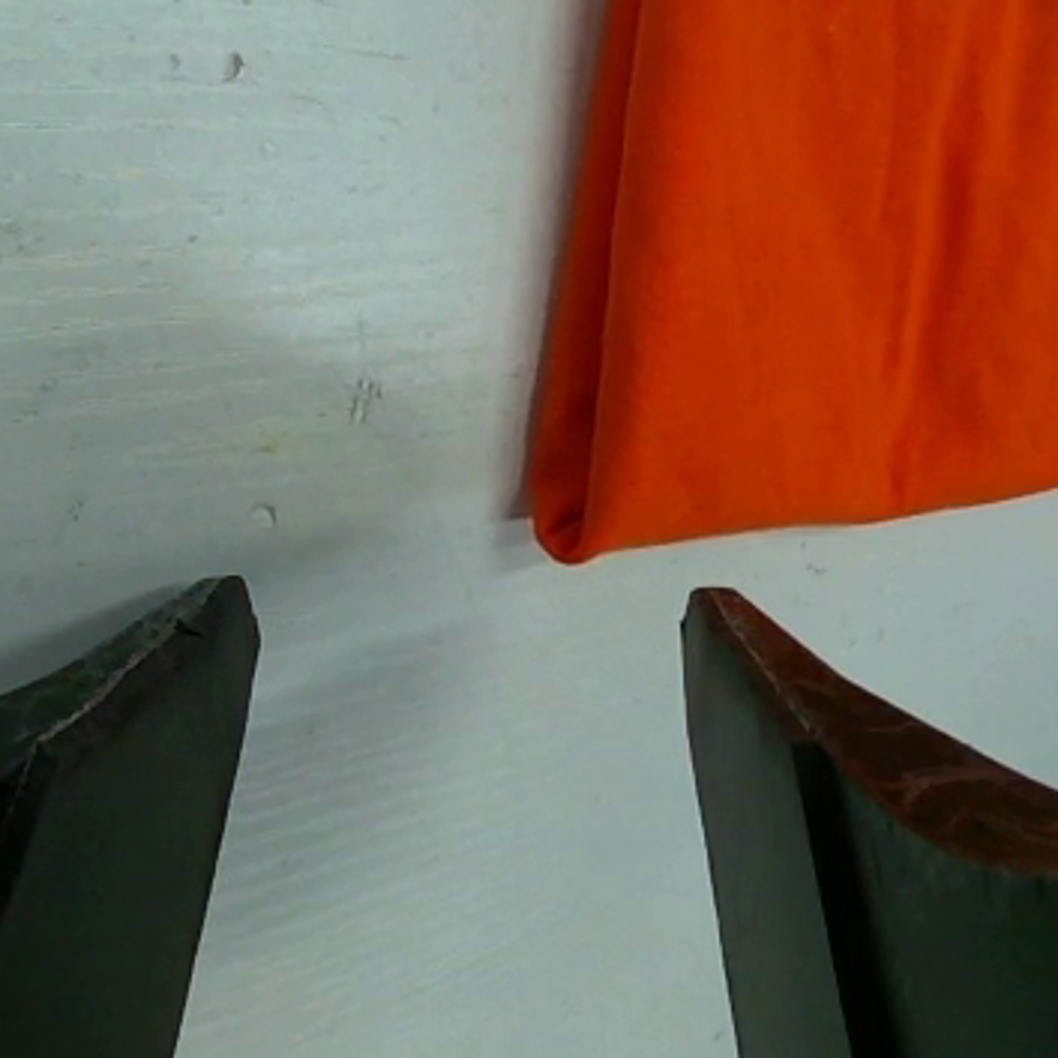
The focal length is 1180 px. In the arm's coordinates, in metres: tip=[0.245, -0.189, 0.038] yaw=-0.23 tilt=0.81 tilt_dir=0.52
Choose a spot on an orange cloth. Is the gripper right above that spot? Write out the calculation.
Orange cloth: pixel (996, 46)
Where the gripper would land: (365, 548)
Gap right in the image ≈ 0.114 m
Gap up in the image ≈ 0.067 m
Image right, in the arm's axes = (cos(yaw), sin(yaw)) = (cos(-0.23), sin(-0.23)) = (0.974, -0.228)
Image up, in the arm's axes = (-sin(yaw), cos(yaw)) = (0.228, 0.974)
Move = gap right × image right + gap up × image up = 0.114 × (0.974, -0.228) + 0.067 × (0.228, 0.974) = (0.126, 0.039) m
Target = tip + move = (0.245, -0.189) + (0.126, 0.039) = (0.371, -0.150) m
Distance to move = √(0.126² + 0.039²) = 0.132 m
Lined up (within 0.02 m)? 0.132 ≥ 0.02, so no
